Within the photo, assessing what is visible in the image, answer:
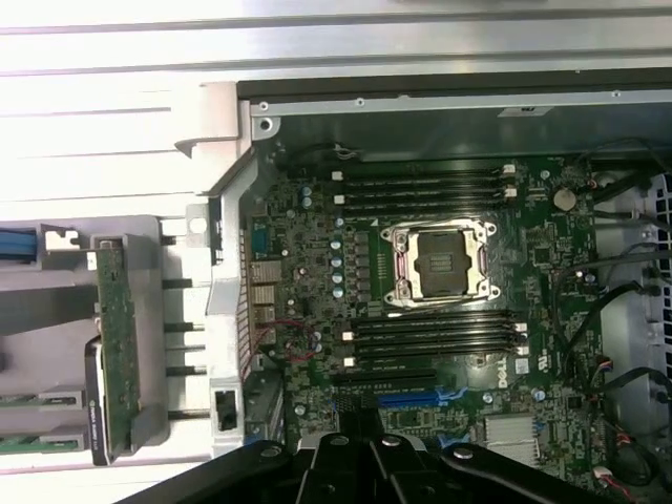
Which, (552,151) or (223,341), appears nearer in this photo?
(223,341)

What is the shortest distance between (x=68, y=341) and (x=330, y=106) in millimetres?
318

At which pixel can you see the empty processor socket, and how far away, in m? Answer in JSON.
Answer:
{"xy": [442, 263], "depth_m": 0.360}

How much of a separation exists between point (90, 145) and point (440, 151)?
0.315 metres

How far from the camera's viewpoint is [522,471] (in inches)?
3.60

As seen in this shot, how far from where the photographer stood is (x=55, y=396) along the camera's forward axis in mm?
344

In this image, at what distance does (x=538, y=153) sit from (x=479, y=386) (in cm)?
21.2

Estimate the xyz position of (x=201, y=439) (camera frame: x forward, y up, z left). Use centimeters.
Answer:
(37.3, -16.6, 12.2)

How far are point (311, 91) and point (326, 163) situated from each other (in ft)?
0.448

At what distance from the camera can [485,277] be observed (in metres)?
0.361

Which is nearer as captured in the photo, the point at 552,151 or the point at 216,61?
the point at 552,151

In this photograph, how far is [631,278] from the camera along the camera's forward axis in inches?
14.63

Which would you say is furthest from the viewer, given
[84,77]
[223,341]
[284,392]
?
[84,77]

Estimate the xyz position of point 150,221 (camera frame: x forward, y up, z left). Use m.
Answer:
(0.372, 0.032, 0.167)

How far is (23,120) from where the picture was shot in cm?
37.7

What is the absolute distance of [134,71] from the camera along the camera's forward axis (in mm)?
381

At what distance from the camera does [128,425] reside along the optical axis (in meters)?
0.327

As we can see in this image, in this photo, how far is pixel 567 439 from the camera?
1.192 ft
